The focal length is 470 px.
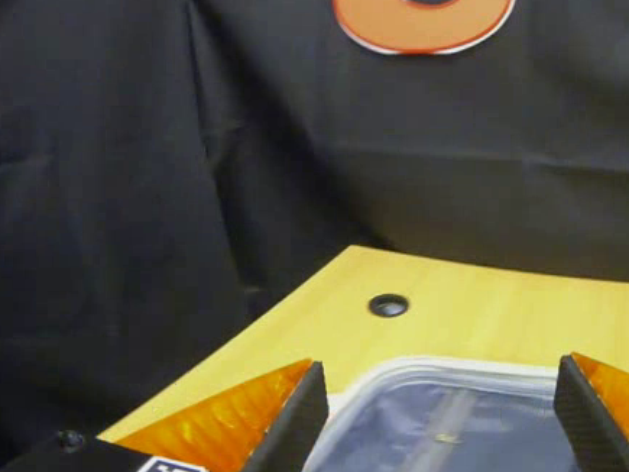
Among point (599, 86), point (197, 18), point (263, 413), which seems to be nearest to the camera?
point (263, 413)

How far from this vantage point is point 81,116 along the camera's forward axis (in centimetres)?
63.1

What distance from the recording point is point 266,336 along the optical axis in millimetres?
530

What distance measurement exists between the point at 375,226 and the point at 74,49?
0.563 metres

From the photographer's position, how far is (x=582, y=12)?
0.390m

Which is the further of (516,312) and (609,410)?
(516,312)

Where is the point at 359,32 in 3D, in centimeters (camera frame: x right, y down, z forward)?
(4.8, -30.8, 56.1)

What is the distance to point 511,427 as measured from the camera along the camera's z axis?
0.299 m

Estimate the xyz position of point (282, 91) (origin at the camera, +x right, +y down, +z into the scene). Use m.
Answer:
(-0.056, -0.239, 0.659)

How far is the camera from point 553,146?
479 millimetres

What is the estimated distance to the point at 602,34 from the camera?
38.7 centimetres

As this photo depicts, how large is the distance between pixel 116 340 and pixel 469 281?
623 mm

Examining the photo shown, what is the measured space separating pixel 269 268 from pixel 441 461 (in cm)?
58.3

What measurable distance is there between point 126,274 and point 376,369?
0.535m

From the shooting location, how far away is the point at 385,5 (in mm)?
524

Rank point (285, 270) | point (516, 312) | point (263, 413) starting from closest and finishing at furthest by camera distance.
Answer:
point (263, 413)
point (516, 312)
point (285, 270)

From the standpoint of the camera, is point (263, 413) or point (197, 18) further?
point (197, 18)

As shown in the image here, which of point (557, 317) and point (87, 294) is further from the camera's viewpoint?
point (87, 294)

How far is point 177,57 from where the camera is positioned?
673mm

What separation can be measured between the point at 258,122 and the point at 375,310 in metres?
0.384

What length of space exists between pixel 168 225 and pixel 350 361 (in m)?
0.429

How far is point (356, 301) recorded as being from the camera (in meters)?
0.577

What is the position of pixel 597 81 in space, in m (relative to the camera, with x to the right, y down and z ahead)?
(0.312, -0.194, 0.414)
